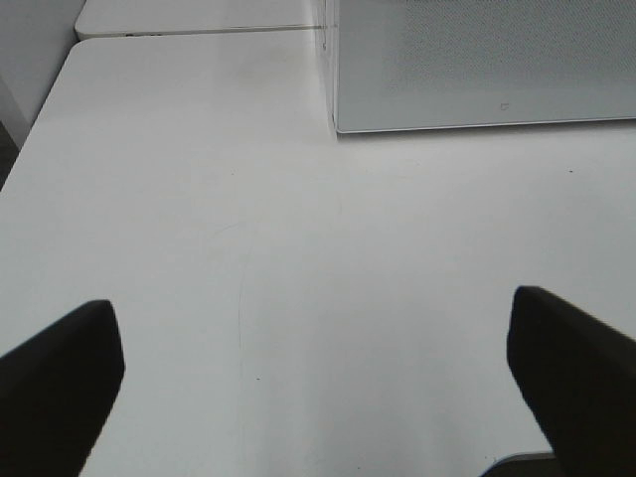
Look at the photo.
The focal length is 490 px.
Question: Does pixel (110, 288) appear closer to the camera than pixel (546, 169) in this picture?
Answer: yes

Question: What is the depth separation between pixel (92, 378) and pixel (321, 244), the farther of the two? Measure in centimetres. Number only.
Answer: 33.8

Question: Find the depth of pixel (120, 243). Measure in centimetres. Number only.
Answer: 45.2

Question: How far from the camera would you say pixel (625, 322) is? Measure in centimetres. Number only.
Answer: 38.7

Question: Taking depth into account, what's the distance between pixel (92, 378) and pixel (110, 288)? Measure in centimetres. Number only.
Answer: 33.9

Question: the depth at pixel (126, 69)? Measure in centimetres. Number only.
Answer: 63.7

